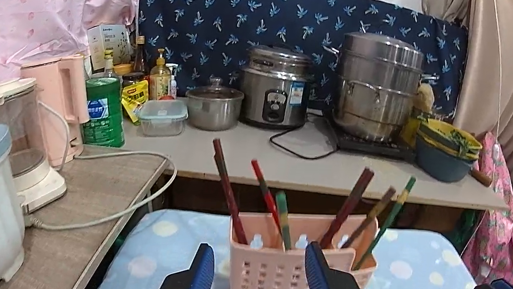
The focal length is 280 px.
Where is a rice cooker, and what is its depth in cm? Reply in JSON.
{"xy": [276, 74], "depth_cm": 81.6}
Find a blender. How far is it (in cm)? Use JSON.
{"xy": [43, 188], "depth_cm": 40.1}
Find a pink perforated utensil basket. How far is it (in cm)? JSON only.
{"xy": [268, 283], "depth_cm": 30.4}
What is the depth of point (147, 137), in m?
0.77
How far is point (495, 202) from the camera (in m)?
0.66
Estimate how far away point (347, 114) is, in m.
0.82
